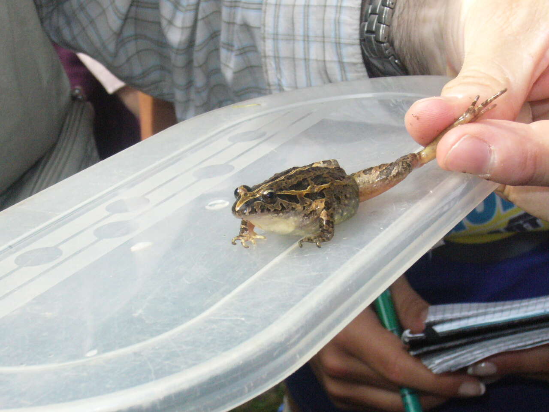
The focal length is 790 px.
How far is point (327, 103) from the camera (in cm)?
33.3
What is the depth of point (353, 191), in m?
0.267
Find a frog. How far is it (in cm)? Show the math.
Pixel: (327, 192)
Edges: (231, 240), (505, 89)
Size in the image = √((505 - 231)² + (240 - 89)²) = 313 px
Real size ≈ 10.5 cm
Depth = focal length × real size / size in the image = 790 × 10.5 / 313 = 26.5 cm
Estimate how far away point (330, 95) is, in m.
0.338
